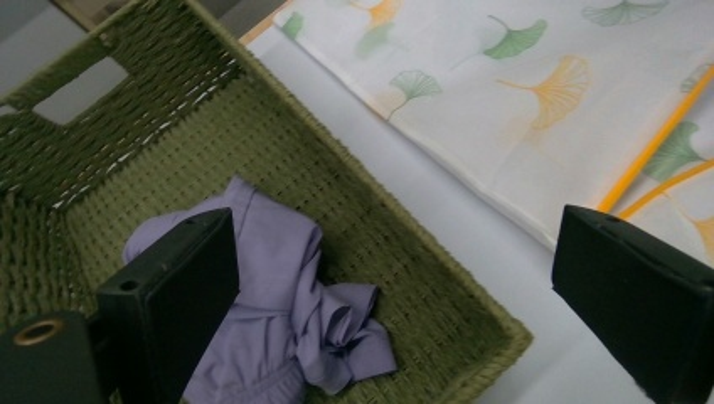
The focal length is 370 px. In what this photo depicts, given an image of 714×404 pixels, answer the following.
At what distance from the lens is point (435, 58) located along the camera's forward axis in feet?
1.11

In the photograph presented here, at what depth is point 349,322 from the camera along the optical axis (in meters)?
0.24

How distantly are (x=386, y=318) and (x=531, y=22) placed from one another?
0.29m

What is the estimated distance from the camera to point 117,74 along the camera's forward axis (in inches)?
14.15

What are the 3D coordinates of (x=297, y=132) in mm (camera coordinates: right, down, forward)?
(-57, -66, 347)

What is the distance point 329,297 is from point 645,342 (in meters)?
0.18

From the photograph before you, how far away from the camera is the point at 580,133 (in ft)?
0.91

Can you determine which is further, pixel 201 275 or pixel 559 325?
pixel 559 325

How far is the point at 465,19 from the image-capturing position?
0.35 m

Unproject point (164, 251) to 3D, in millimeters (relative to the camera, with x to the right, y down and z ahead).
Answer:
(-38, 10, 72)

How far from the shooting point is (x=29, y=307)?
27.6 cm

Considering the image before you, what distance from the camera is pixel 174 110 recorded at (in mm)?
384

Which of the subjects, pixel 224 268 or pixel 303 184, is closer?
pixel 224 268

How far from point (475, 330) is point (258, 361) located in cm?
14.0

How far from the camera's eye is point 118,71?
1.179ft

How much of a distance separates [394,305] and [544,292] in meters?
0.10

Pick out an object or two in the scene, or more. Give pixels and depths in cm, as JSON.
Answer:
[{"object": "crumpled purple garment", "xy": [278, 320], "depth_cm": 22.2}, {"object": "bag", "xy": [521, 93], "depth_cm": 30.3}]

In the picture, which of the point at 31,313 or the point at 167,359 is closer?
the point at 167,359
